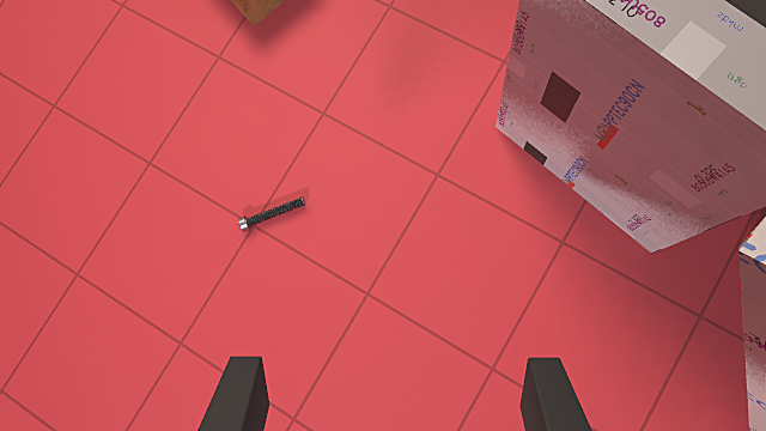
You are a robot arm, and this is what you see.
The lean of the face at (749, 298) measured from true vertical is 0°.
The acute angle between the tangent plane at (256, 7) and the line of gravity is 0°.
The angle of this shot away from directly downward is 13°.
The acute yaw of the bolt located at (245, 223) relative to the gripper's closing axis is 20°.
